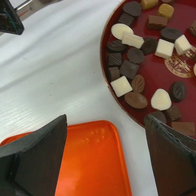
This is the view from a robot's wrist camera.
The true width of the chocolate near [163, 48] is 2.8 cm.
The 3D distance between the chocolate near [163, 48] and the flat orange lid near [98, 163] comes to 21.8 cm.
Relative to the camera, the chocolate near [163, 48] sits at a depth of 30.2 cm.
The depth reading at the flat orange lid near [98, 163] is 26.8 cm.
